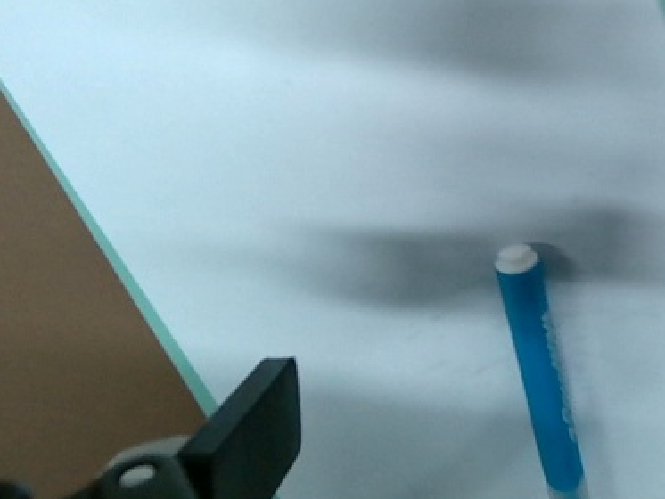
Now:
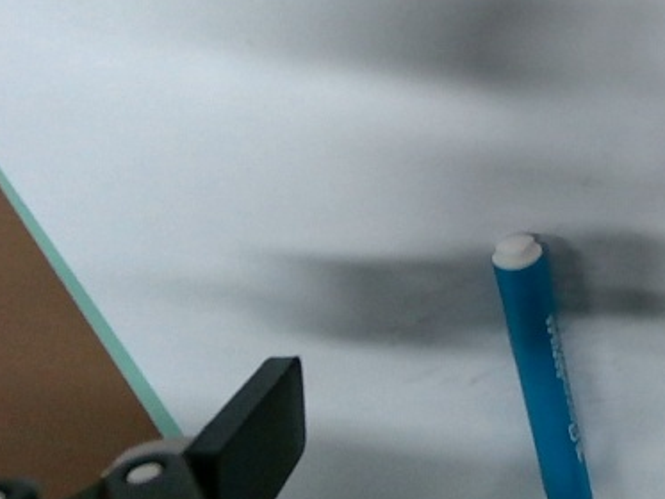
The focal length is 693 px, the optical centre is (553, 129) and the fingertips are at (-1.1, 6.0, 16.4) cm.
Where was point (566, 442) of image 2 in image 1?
[559, 423]
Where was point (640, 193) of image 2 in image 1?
[617, 173]
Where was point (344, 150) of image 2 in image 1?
[358, 134]
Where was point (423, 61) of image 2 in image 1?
[426, 59]
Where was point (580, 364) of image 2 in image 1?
[566, 327]
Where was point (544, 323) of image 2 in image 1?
[539, 318]
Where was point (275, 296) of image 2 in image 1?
[295, 263]
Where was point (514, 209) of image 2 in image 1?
[509, 191]
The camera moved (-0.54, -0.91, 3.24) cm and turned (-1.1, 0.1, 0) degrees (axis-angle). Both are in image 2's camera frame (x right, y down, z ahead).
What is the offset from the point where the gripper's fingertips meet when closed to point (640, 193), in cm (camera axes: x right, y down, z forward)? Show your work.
Match in image 1: (617, 173)
Lens distortion: small
Without the rotation = (617, 173) rotated by (1.1, -0.1, 0) degrees = (616, 160)
Disparity in y = 160 - 193 = -33 px
Pixels from centre = 160 - 129 = 31 px
Depth = (focal length * move down - pixels from centre * move ahead) / disparity = (693 * (-0.91) - 31 * 3.24) / (-33) = (-630.63 - 100.44) / (-33) = -731.07 / (-33) = 22.2 cm
Right of the camera = (x - centre x) * depth / focal length = (640 - 553) * 22.2 / 693 = 2.8 cm
Down from the camera = (y - centre y) * depth / focal length = (193 - 129) * 22.2 / 693 = 2.1 cm
Offset = (right, down, depth) - fingertips = (2.8, 2.1, 22.2) - (-1.1, 6.0, 16.4) = (3.9, -3.9, 5.8) cm
Is that point where the fingertips would close? no
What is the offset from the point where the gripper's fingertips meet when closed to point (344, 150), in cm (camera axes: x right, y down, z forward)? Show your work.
Match in image 1: (358, 134)
Lens distortion: small
Without the rotation = (358, 134) rotated by (1.1, -0.1, 0) degrees = (357, 121)
Disparity in y = 121 - 150 = -29 px
Pixels from centre = 121 - 129 = -8 px
Depth = (focal length * move down - pixels from centre * move ahead) / disparity = (693 * (-0.91) - (-8) * 3.24) / (-29) = (-630.63 - (-25.92)) / (-29) = -604.71 / (-29) = 20.9 cm
Right of the camera = (x - centre x) * depth / focal length = (344 - 553) * 20.9 / 693 = -6.3 cm
Down from the camera = (y - centre y) * depth / focal length = (150 - 129) * 20.9 / 693 = 0.6 cm
Offset = (right, down, depth) - fingertips = (-6.3, 0.6, 20.9) - (-1.1, 6.0, 16.4) = (-5.2, -5.4, 4.5) cm
Is that point where the fingertips would close? no
